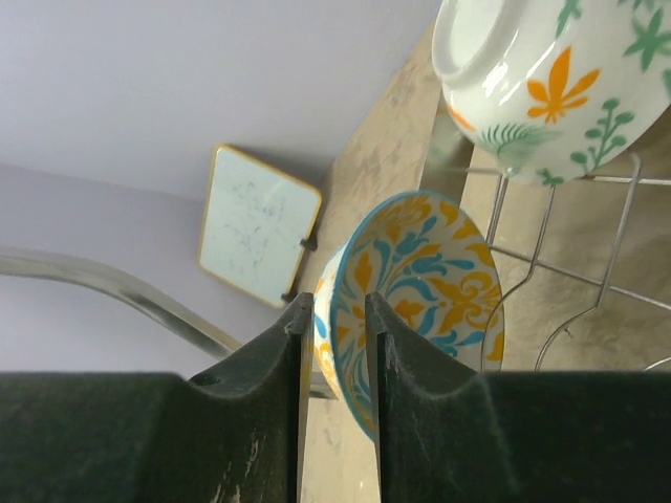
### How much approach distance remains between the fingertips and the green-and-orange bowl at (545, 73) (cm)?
Roughly 5.8 centimeters ahead of the tips.

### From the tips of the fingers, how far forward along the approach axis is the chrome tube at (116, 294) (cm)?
Approximately 3.7 centimeters.

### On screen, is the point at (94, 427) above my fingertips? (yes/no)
No.

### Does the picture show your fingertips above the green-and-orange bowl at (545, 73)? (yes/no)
No.

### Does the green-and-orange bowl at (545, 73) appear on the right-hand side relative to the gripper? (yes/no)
Yes

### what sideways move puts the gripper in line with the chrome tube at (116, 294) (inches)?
4.6 inches to the left or so.

